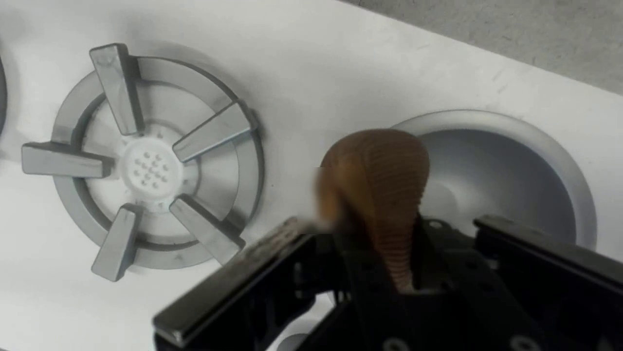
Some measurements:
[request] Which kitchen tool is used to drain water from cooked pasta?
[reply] A colander
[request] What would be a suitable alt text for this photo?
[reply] A robot gripper with a ridged object at its jaws, above a white surface with a toy-like stove burner and a round grey bowl shape.
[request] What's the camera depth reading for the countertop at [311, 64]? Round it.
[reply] It's roughly 21 cm from the lens.
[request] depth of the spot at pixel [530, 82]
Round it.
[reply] It's about 20 cm away.
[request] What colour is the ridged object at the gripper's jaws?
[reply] The ridged object is brown.
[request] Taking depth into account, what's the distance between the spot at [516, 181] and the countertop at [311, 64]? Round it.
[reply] They're about 14 cm apart.
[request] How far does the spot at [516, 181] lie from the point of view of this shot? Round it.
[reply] The depth is 21 cm.
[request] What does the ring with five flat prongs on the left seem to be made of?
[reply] It seems to be made of grey plastic or painted metal.
